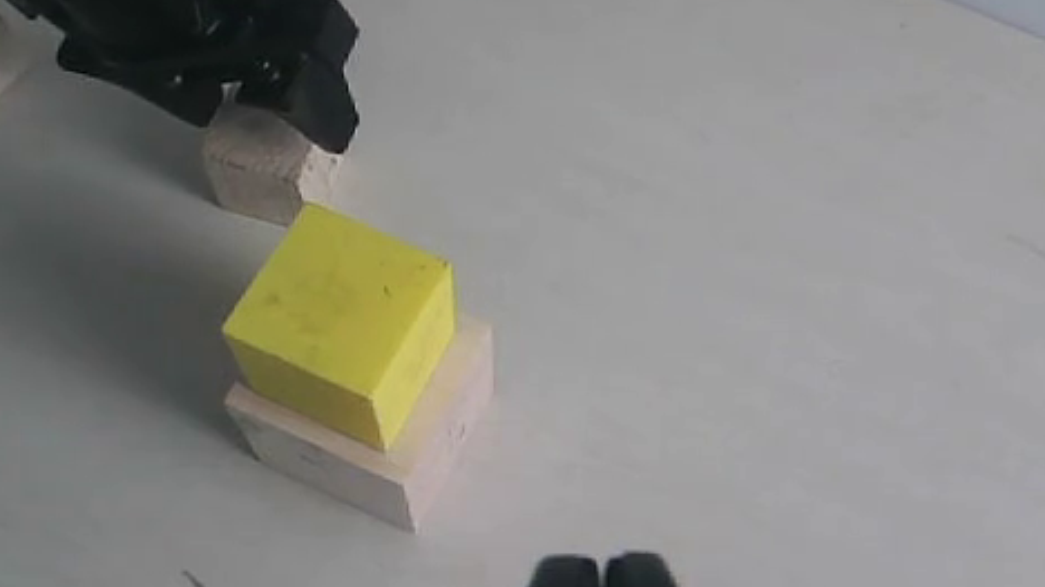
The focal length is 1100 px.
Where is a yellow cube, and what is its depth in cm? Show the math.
Location: (340, 331)
Edge pixels: (252, 281), (437, 367)
Span in the image = sqrt((437 - 252)^2 + (367 - 281)^2) = 204 px
True span: about 7.9 cm
Depth = focal length * true span / span in the image = 1100 * 7.9 / 204 = 42.6 cm
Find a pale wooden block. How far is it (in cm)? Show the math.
Location: (266, 168)
Edge pixels: (203, 147), (333, 187)
Span in the image = sqrt((333 - 203)^2 + (187 - 147)^2) = 136 px
True span: about 6.8 cm
Depth = focal length * true span / span in the image = 1100 * 6.8 / 136 = 55.0 cm
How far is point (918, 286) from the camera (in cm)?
57.8
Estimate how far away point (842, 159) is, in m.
0.61
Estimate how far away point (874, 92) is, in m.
0.63
